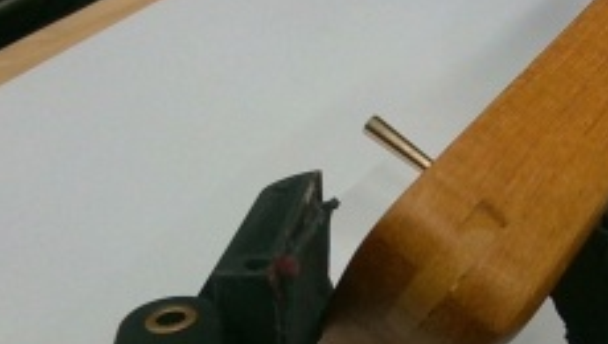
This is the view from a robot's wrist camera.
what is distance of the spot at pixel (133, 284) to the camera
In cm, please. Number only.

22

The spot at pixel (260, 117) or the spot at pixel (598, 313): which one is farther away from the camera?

spot at pixel (260, 117)

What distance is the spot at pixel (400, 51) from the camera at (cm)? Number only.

30

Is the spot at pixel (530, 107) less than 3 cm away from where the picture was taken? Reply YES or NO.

NO

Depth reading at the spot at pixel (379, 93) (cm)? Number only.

28

